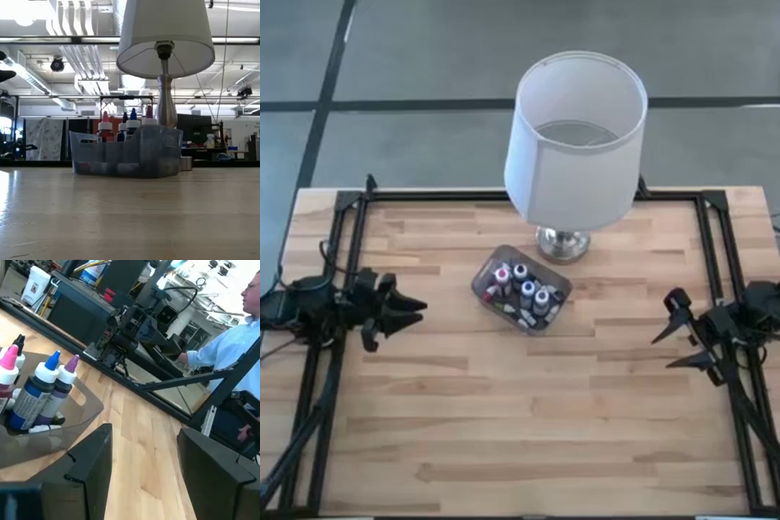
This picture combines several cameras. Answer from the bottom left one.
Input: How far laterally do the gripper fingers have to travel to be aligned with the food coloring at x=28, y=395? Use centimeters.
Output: left 11.7cm
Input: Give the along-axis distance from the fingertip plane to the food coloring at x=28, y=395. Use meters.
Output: approx. 0.146m
